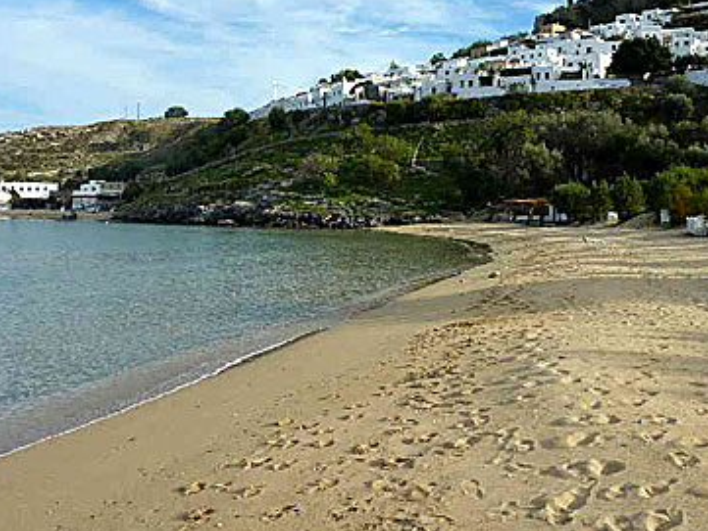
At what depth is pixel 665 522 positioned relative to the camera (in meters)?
5.53

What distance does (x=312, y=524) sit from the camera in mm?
6345

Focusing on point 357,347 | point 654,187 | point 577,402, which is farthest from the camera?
point 654,187

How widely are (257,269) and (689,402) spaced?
89.6 ft

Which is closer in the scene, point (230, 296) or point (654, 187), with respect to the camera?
point (230, 296)

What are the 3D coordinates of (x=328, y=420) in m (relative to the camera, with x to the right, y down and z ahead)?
(-0.34, 2.02, 9.85)

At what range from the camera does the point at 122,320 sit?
2068 cm

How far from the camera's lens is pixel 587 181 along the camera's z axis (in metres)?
71.0

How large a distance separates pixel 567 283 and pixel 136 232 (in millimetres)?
62724

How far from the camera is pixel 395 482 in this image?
7.04 m

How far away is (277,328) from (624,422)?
1215 cm

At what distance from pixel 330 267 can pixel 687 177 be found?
83.4 feet

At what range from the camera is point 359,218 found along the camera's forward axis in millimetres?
75430

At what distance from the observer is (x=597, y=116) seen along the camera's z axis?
2873 inches

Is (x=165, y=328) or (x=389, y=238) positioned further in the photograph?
(x=389, y=238)

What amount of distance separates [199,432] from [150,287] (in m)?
19.5

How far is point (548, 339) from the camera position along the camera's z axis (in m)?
12.7

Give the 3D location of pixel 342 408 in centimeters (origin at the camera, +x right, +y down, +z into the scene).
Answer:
(-17, 197, 1038)

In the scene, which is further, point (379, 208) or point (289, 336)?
point (379, 208)

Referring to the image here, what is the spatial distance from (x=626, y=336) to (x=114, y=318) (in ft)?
46.3

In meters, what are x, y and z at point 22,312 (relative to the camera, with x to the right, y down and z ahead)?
(-10.07, 1.42, 22.63)

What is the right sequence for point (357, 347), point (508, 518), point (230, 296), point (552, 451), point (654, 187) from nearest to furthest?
point (508, 518), point (552, 451), point (357, 347), point (230, 296), point (654, 187)

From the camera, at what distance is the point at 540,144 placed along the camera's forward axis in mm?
73605
